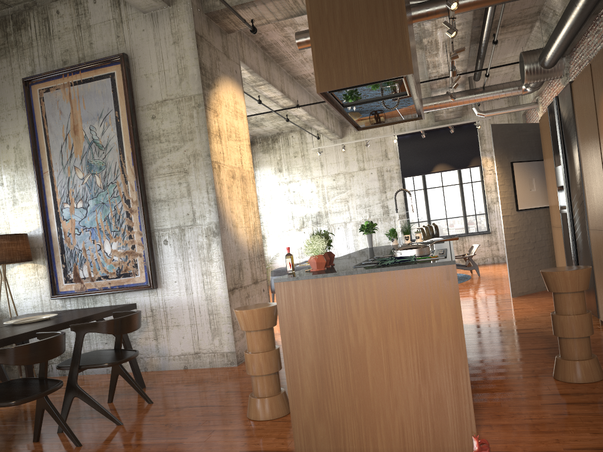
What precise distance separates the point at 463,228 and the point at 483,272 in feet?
9.19

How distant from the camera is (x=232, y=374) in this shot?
6.30 meters

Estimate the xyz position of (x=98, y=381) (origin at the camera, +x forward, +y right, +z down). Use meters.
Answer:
(6.79, -2.65, 1.81)

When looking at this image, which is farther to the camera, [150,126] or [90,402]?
[150,126]

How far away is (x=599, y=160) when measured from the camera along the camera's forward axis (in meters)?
5.65

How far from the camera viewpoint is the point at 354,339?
3559mm

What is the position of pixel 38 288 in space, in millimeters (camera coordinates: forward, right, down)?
(7457, -3757, 647)

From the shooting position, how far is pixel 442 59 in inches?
402

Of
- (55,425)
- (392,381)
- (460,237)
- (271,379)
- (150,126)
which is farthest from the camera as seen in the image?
(460,237)

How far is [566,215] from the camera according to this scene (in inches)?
294

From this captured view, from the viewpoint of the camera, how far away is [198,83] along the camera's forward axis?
6644 millimetres

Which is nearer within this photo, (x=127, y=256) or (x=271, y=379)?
(x=271, y=379)

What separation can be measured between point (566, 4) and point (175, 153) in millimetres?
7378

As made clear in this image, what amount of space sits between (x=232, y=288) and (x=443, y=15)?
458 cm

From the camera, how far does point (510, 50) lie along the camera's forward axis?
39.9ft

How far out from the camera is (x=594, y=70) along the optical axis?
5.45 m

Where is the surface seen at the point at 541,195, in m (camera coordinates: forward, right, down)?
(9.72, 4.47, -0.88)

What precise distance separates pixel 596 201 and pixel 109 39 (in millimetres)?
6420

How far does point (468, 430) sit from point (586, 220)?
4.19 metres

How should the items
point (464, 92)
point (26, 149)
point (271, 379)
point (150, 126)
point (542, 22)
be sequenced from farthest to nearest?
1. point (464, 92)
2. point (542, 22)
3. point (26, 149)
4. point (150, 126)
5. point (271, 379)

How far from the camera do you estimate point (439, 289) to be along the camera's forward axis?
3390 mm

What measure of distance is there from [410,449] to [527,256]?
23.1ft

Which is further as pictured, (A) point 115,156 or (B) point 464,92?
(B) point 464,92
